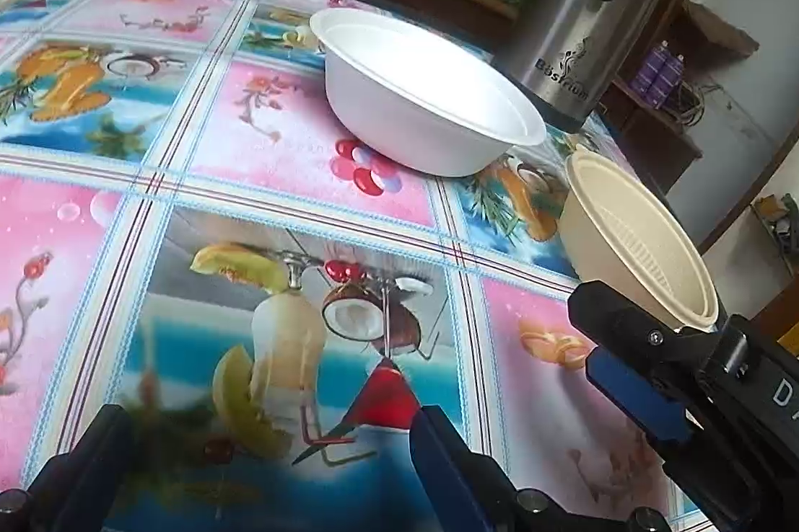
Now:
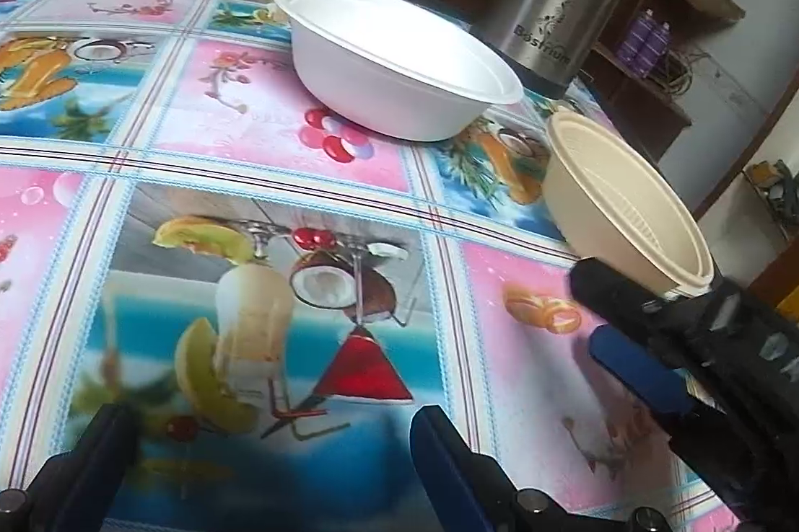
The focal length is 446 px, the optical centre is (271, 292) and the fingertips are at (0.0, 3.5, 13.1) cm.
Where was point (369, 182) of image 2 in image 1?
[396, 215]
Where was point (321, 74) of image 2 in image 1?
[354, 107]
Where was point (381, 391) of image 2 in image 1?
[405, 421]
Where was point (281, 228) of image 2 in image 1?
[314, 259]
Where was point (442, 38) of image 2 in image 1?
[470, 75]
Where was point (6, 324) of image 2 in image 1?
[42, 341]
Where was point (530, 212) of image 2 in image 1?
[546, 249]
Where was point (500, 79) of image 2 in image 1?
[524, 119]
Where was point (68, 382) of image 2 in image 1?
[106, 402]
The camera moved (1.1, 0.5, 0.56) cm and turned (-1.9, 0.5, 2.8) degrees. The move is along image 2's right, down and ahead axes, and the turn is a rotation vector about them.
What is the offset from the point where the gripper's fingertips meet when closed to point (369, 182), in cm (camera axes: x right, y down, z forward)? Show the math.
In image 1: (396, 215)
Lens distortion: too large to triangulate
Estimated depth ≈ 20.0 cm
Right of the camera ≈ 4.6 cm
Down from the camera ≈ -5.2 cm
From the fingertips = (right, down, depth) - fingertips = (4.6, -5.2, 20.0) - (0.0, 3.5, 13.1) = (4.6, -8.7, 6.9) cm
Between the fingers? no
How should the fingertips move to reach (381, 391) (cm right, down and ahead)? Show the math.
In image 1: (405, 421)
Lens distortion: too large to triangulate
Estimated depth ≈ 14.2 cm
Right of the camera ≈ 3.6 cm
Down from the camera ≈ 3.3 cm
From the fingertips = (right, down, depth) - fingertips = (3.6, 3.3, 14.2) - (0.0, 3.5, 13.1) = (3.6, -0.2, 1.1) cm
Between the fingers? maybe
